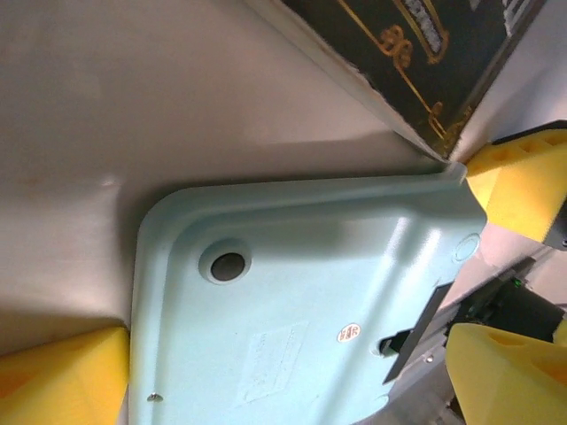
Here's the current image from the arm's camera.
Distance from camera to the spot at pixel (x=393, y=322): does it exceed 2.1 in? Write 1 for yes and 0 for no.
1

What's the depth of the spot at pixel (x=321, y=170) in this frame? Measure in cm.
Looks like 10.4 cm.

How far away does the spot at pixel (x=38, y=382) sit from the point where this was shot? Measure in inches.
Roughly 2.5 in.

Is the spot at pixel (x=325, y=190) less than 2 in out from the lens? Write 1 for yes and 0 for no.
0

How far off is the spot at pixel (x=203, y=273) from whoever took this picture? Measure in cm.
Estimated at 7.6 cm.

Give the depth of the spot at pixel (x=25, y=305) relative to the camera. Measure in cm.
I'd estimate 6.9 cm.

